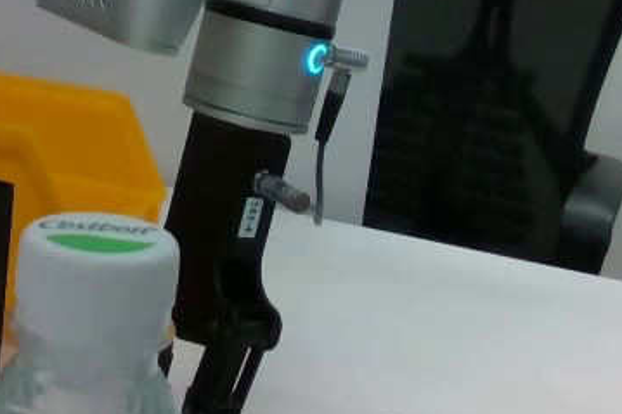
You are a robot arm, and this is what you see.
Scanning this photo from top to bottom, which of the bottle at (x=80, y=407) or the cap at (x=96, y=271) do you reach last?
Answer: The bottle.
In image coordinates where y increases downward, which object has the smaller y value: the bottle at (x=80, y=407) or the cap at (x=96, y=271)?
Answer: The cap.
